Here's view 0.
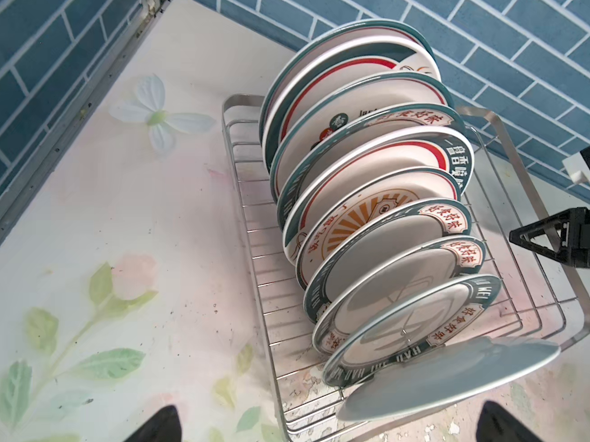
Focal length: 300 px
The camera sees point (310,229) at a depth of 25.8 cm.
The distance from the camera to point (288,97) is 28.4 cm.
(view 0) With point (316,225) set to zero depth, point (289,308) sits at 10.2 cm.
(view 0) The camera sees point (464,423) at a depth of 34.7 cm.
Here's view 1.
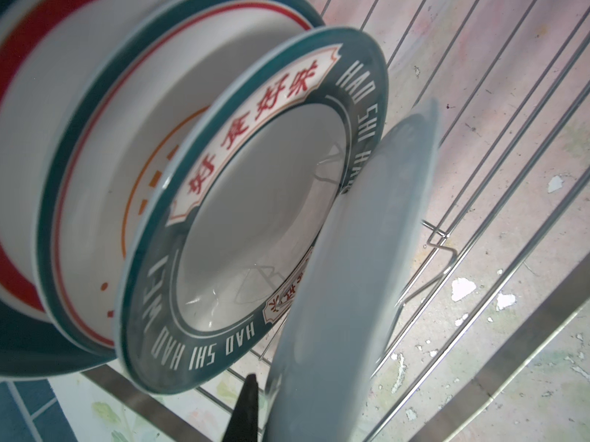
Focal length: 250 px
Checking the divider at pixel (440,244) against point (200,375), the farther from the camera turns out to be the divider at pixel (440,244).
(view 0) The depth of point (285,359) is 33.0 cm.
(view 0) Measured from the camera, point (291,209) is 26.7 cm away.
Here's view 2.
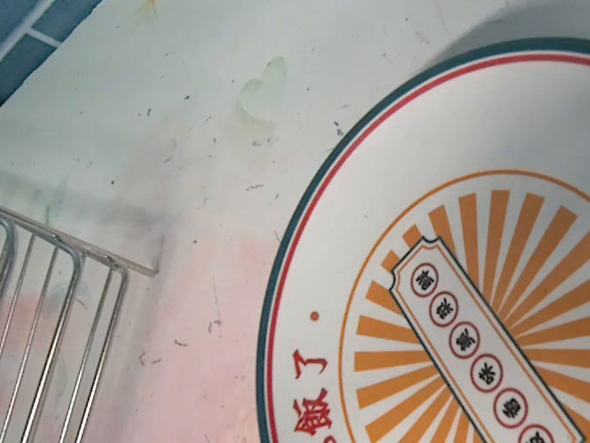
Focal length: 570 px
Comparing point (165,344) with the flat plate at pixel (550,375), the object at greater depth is point (165,344).
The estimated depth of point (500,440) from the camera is 16.1 cm.
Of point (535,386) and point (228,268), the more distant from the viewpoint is point (228,268).
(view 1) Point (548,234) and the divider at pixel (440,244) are 7.9 cm apart.
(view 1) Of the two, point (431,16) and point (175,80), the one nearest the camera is point (175,80).
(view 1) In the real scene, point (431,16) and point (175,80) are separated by 22.3 cm, point to point.
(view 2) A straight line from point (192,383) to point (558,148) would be 21.5 cm long.
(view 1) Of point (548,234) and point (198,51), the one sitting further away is point (548,234).
